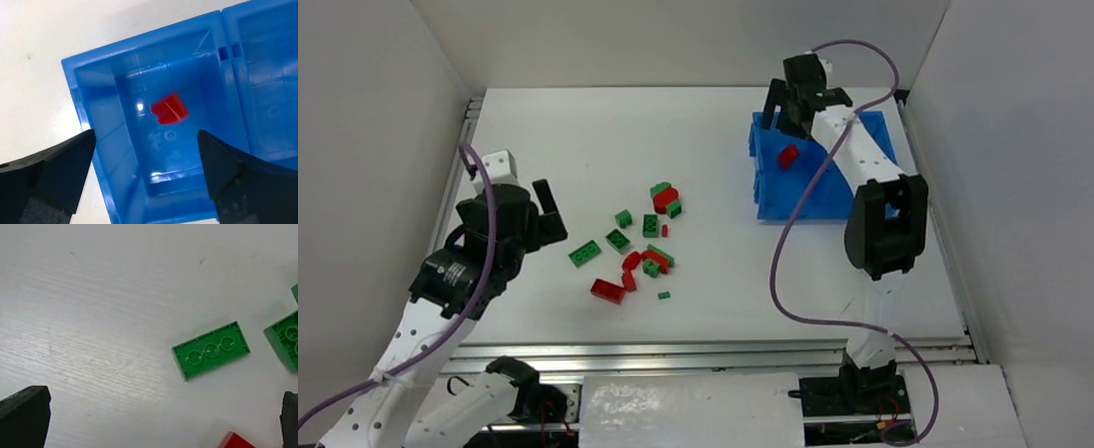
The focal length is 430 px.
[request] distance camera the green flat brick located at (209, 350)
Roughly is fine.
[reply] 38 centimeters
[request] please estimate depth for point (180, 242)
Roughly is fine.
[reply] 40 centimeters
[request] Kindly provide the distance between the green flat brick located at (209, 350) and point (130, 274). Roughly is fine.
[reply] 10 centimeters
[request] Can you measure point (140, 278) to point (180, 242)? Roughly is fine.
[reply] 5 centimeters
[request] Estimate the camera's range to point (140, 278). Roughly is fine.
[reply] 39 centimeters
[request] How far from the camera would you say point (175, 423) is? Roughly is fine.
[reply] 37 centimeters
